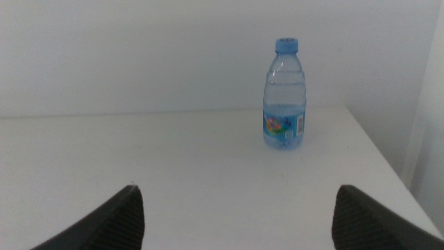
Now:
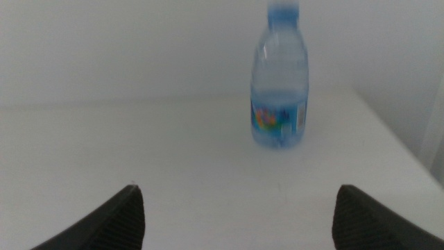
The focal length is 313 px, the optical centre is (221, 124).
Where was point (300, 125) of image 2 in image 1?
[299, 131]
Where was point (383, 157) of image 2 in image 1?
[363, 157]
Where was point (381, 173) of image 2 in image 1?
[360, 168]
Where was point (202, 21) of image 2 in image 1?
[225, 51]
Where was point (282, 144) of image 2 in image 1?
[286, 146]
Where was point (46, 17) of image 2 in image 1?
[106, 46]
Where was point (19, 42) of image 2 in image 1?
[83, 65]
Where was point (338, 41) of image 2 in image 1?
[333, 69]
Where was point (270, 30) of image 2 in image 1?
[278, 60]
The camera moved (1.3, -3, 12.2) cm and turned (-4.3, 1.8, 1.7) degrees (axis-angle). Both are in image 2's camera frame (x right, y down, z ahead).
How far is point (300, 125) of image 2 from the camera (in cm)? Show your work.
Match in image 1: (299, 131)
Lens distortion: small
Without the rotation = (299, 131) rotated by (4.3, -1.8, -1.7) degrees = (289, 105)
Parallax in y = 105 - 125 = -20 px
Pixels from centre = 105 - 124 = -19 px
Depth = (focal length * move down - pixels from centre * move ahead) / parallax = (313 * (-3) - (-19) * 12.2) / (-20) = (-939 - (-231.8)) / (-20) = -707.2 / (-20) = 35.4 cm
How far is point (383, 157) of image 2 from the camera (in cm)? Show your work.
Match in image 1: (363, 157)
Lens distortion: small
Without the rotation = (363, 157) rotated by (4.3, -1.8, -1.7) degrees = (351, 129)
Parallax in x = 351 - 383 = -32 px
Pixels from centre = 351 - 221 = 130 px
Depth = (focal length * move right - pixels from centre * move ahead) / parallax = (313 * 1.3 - 130 * 12.2) / (-32) = (406.9 - 1586) / (-32) = -1179.1 / (-32) = 36.8 cm
